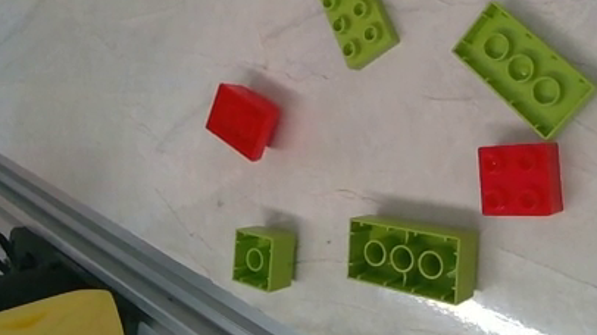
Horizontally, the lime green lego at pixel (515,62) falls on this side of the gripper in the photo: right
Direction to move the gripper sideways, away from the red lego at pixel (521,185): left.
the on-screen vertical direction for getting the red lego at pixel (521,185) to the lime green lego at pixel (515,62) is up
